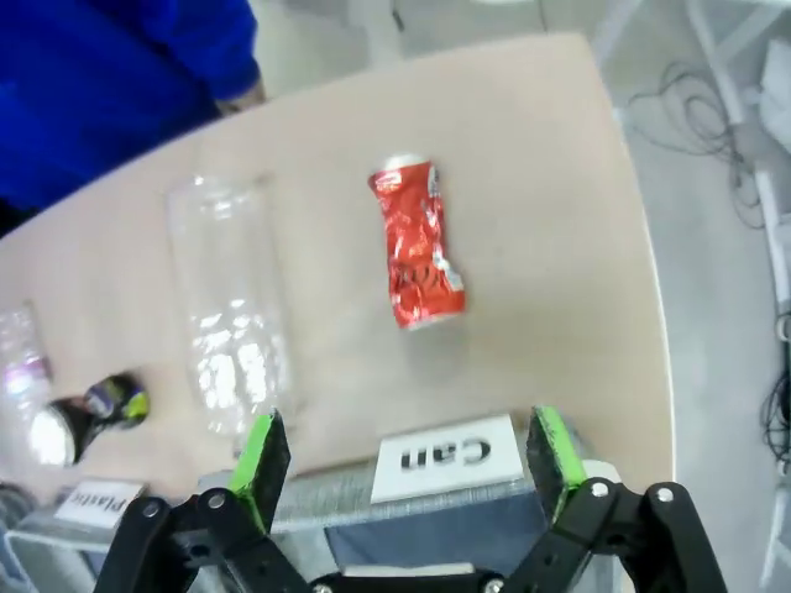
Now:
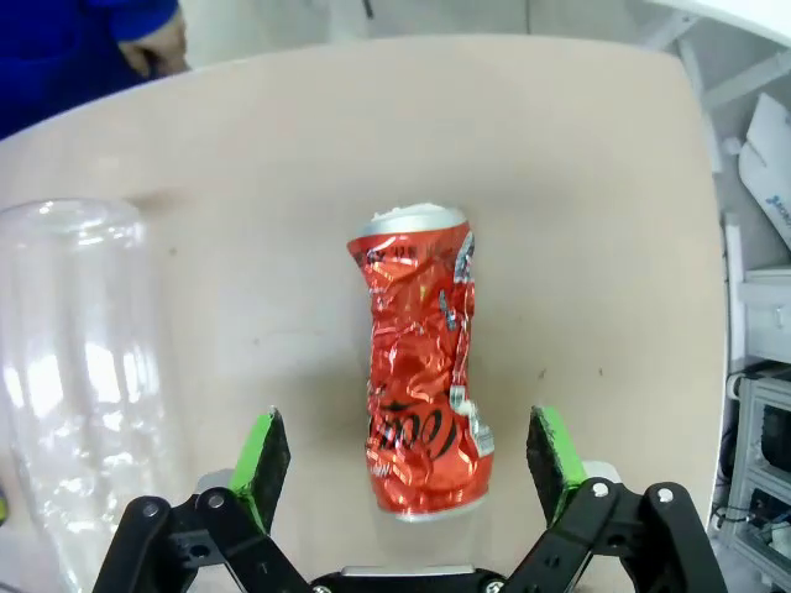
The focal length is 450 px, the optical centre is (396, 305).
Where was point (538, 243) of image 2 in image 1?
[488, 173]
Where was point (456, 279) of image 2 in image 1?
[430, 195]
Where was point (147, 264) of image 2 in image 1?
[259, 216]
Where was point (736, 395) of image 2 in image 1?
[785, 337]
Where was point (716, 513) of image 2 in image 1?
[778, 456]
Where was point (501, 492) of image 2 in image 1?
[487, 334]
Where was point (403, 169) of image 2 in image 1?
[402, 142]
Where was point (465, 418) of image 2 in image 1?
[442, 269]
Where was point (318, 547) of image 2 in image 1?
[371, 383]
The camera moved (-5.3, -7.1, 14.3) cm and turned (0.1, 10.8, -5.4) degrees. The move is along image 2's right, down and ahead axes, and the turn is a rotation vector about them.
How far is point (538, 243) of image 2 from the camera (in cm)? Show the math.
Match in image 1: (488, 173)
Lens distortion: small
With the camera's turn undone = (488, 173) rotated by (-0.1, -10.8, 5.4) degrees = (414, 182)
Disparity in x = 414 − 538 = -124 px
Pixels from centre = 414 − 396 = 18 px
Depth = (focal length × move right − pixels from centre × move ahead) / disparity = (450 × (-5.3) − 18 × 14.3) / (-124) = (-2385 − 257.4) / (-124) = -2642.4 / (-124) = 21.3 cm
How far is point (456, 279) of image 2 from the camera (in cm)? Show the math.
Match in image 1: (430, 195)
Lens distortion: small
With the camera's turn undone = (430, 195) rotated by (-0.1, -10.8, 5.4) degrees = (355, 195)
Disparity in x = 355 − 456 = -101 px
Pixels from centre = 355 − 396 = -41 px
Depth = (focal length × move right − pixels from centre × move ahead) / disparity = (450 × (-5.3) − (-41) × 14.3) / (-101) = (-2385 − (-586.3)) / (-101) = -1798.7 / (-101) = 17.8 cm
